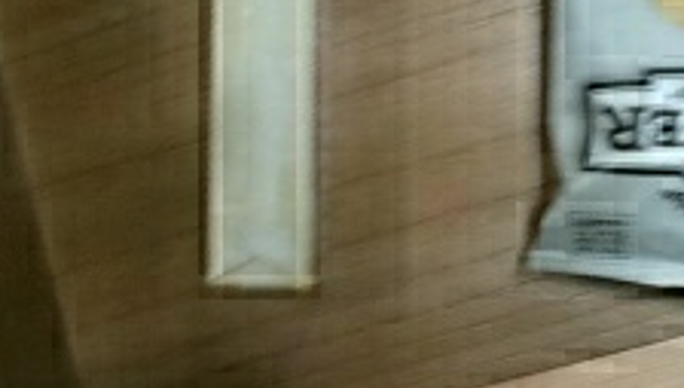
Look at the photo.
Input: The spot at pixel (245, 270) to the butter at (261, 93), how far?
Output: 5.2 cm
Input: Camera-to-butter at (261, 93) range?
Output: 28.0 cm
Input: Tell me how far into the scene the spot at pixel (35, 380) sits, measured from the camera.
Output: 28.9 cm
Input: Judge whether the spot at pixel (493, 273) lies more than 20 cm away from the camera.
Output: Yes
Input: Range to the spot at pixel (245, 270)?
Output: 27.8 cm
Input: how about the spot at pixel (670, 62), is it farther than 50 cm from the camera
Output: No
